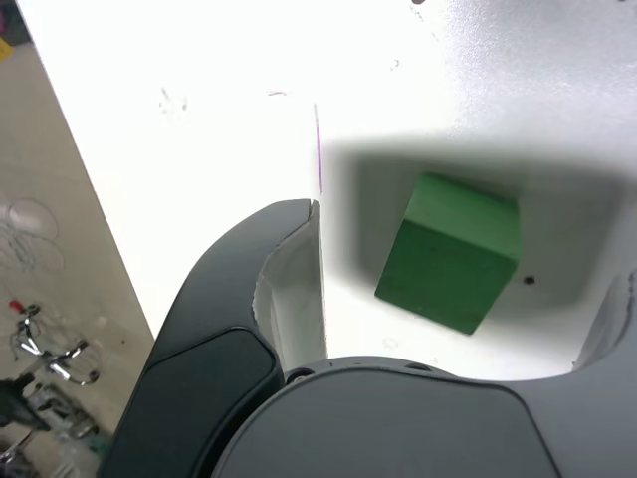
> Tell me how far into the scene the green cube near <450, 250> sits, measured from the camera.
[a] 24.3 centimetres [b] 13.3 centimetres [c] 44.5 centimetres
b
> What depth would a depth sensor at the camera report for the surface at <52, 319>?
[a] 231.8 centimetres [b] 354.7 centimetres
a
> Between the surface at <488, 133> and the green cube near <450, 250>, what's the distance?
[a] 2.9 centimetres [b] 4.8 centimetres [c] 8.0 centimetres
b
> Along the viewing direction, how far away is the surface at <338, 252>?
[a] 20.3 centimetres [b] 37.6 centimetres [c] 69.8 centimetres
a
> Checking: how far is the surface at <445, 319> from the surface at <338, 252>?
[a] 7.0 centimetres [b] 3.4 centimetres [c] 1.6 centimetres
a
